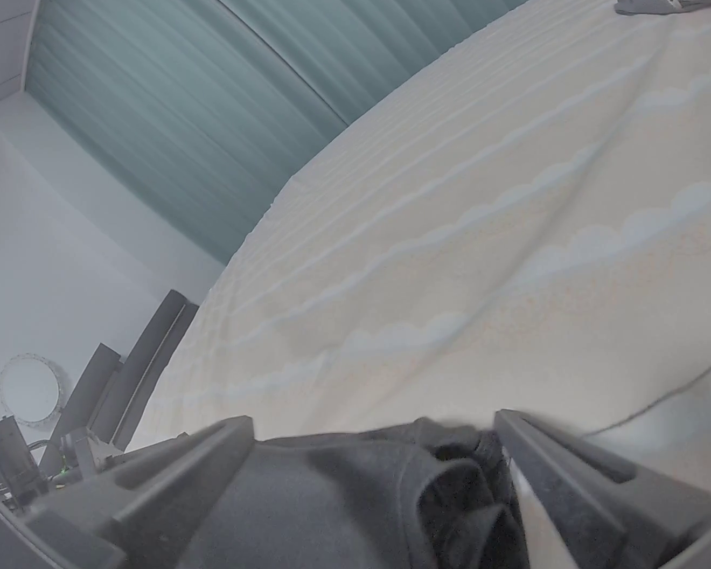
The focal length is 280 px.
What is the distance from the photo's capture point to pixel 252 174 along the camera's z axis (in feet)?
5.527

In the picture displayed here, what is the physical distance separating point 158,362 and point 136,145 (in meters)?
1.555

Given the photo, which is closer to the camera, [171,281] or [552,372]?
[552,372]

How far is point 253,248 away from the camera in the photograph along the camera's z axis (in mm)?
744

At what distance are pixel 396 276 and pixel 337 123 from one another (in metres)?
1.469

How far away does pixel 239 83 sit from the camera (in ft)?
4.120

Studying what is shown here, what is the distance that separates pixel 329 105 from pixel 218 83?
66.3 centimetres

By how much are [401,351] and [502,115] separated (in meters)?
0.248

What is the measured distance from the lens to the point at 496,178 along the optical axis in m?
0.178

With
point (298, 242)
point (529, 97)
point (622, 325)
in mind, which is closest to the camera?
point (622, 325)

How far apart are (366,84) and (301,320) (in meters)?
1.407

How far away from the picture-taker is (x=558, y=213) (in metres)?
0.122

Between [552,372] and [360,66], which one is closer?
[552,372]

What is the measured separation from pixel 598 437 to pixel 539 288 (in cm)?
6.5

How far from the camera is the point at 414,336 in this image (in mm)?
148

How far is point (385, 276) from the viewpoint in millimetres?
202

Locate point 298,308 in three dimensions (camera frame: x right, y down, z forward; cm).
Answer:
(-5.7, 2.4, 27.8)

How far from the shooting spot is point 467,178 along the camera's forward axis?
20.4 cm

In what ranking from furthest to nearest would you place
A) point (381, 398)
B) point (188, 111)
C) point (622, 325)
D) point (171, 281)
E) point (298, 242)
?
point (171, 281), point (188, 111), point (298, 242), point (381, 398), point (622, 325)

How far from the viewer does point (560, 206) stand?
12.2cm

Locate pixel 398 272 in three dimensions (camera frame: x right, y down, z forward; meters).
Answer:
(0.030, -0.008, 0.194)

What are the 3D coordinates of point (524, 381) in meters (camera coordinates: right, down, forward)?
(0.064, 0.037, 0.092)

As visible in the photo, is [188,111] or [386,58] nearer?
[386,58]
